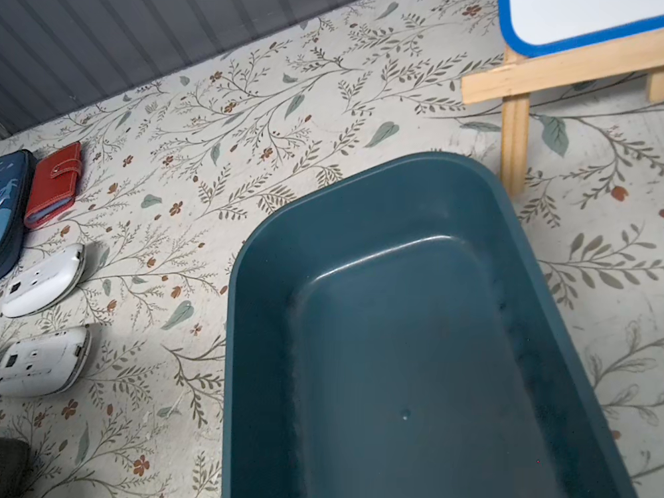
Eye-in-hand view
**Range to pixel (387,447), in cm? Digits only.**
25

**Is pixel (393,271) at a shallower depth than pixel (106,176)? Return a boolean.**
true

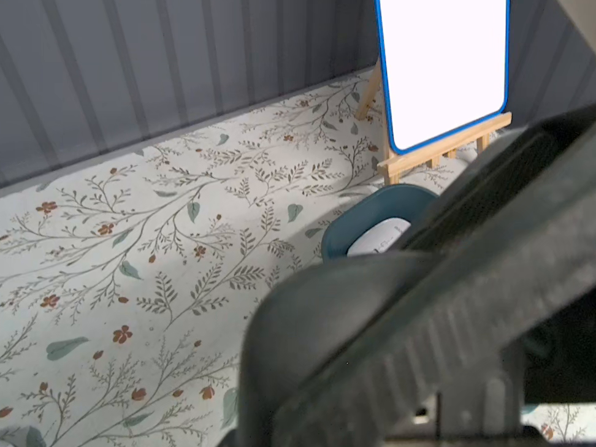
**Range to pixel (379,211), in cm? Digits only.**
45

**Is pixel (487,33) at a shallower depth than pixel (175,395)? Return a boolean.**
false

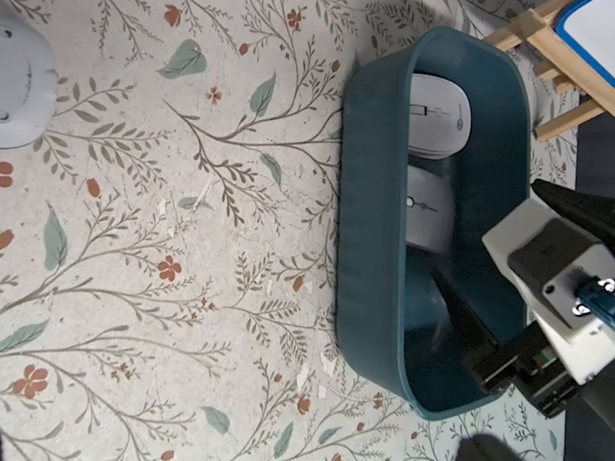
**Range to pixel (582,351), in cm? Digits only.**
27

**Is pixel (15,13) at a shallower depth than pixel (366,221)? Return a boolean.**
true

